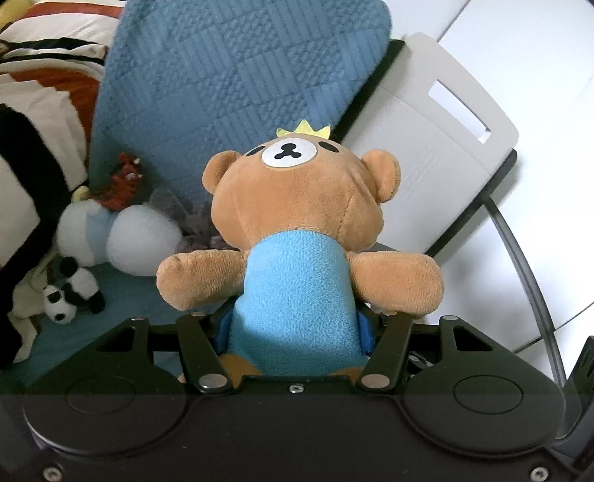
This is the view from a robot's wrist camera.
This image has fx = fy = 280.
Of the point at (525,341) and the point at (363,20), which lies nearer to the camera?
Should be the point at (363,20).
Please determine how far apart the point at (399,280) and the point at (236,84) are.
Close to 33.9 cm.
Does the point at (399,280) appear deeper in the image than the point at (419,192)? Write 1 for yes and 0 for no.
0
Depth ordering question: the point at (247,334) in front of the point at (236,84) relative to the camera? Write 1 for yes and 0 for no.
1
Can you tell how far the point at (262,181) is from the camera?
About 13.7 cm from the camera.
